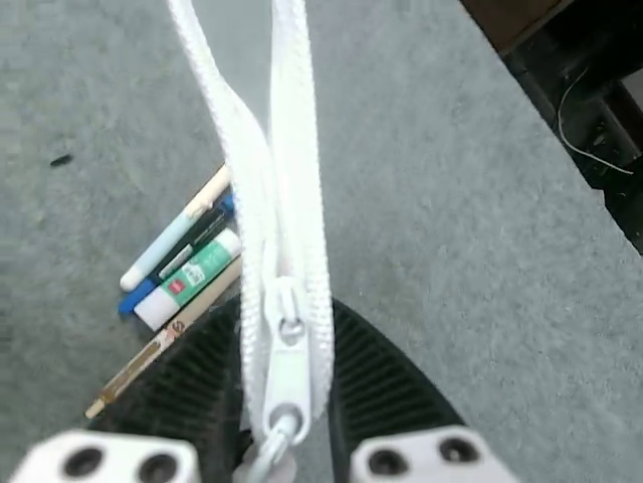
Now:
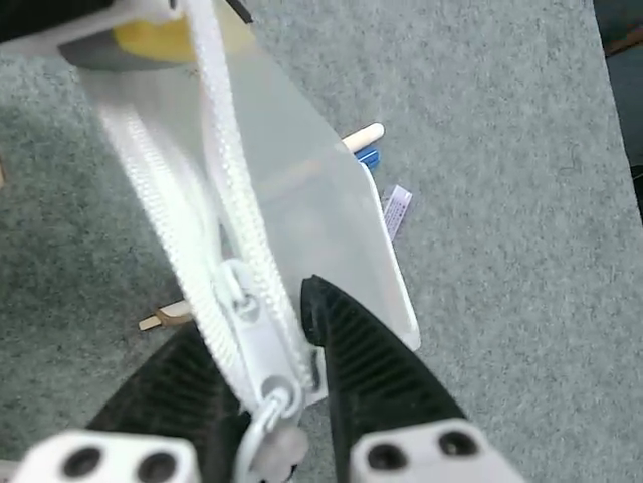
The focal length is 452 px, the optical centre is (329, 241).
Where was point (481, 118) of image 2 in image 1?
[348, 91]
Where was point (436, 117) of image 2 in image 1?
hidden
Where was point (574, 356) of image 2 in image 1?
[524, 274]
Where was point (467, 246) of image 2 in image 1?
[380, 213]
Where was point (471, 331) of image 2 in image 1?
[414, 290]
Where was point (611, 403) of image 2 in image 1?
[578, 303]
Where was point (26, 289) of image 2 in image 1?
out of view
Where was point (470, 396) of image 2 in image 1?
[435, 350]
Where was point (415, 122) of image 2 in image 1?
hidden
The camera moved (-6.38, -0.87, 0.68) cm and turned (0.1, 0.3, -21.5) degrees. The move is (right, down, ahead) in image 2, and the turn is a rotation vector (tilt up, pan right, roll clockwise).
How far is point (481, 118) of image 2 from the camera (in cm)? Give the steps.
Match in image 1: (348, 91)
Lens distortion: small
With the camera's turn undone = (348, 91) rotated by (-0.1, -0.3, 21.5) degrees = (399, 109)
Shift in x = 399 - 481 = -82 px
Pixels from centre = 399 - 329 = 70 px
Depth = (focal length * move right - pixels from centre * move ahead) / shift = (452 * (-6.38) - 70 * 0.68) / (-82) = (-2883.76 - 47.6) / (-82) = -2931.36 / (-82) = 35.7 cm
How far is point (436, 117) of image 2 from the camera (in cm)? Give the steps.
Match in image 1: hidden, so can't triangulate
Depth ~ 34.7 cm
